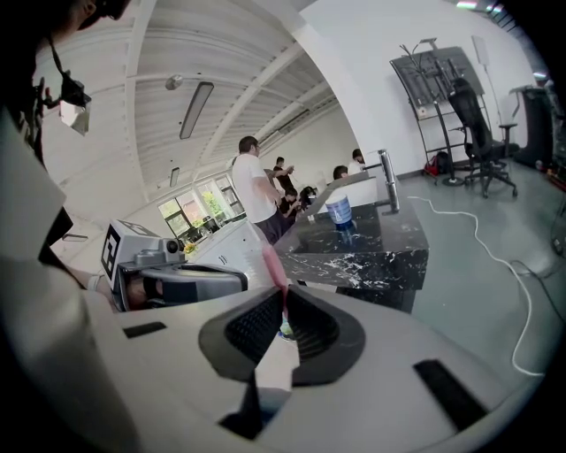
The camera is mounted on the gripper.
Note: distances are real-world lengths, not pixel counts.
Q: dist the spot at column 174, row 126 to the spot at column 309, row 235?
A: About 3.03 m.
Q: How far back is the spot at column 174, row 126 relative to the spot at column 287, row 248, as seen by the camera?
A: About 1.21 m.
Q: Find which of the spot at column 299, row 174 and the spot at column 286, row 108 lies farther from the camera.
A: The spot at column 299, row 174.
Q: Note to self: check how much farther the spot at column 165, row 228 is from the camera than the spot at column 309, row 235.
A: About 3.35 m.
